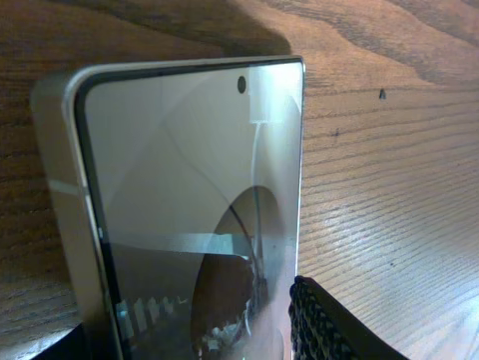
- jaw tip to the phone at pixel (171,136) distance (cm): 5.0
